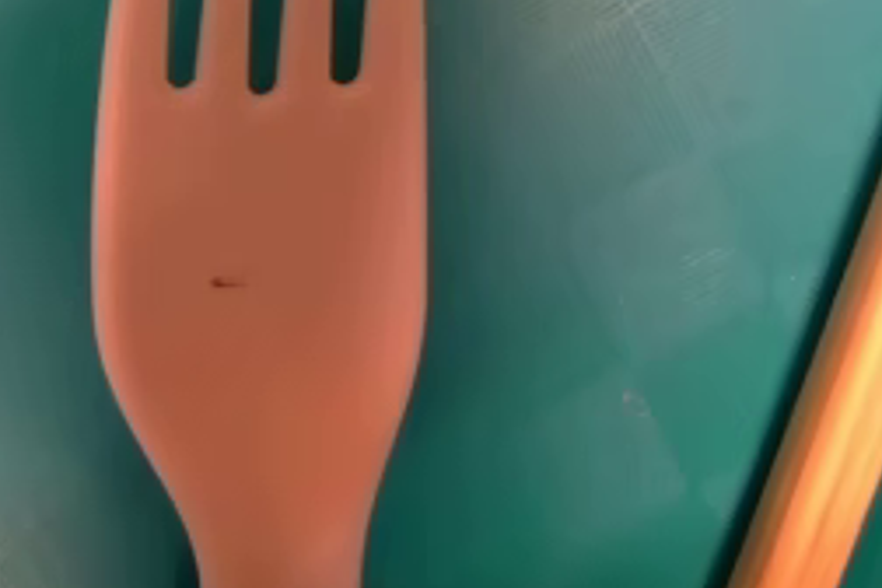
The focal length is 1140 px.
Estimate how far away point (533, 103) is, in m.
0.089
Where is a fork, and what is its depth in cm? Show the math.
Position in the image: (260, 187)
Opposite edges: (96, 306), (425, 306)
Size in the image = 425 - 96 = 329 px
Real size ≈ 2.5 cm
Depth = focal length × real size / size in the image = 1140 × 2.5 / 329 = 8.7 cm
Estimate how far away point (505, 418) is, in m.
0.093
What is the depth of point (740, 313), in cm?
9.1
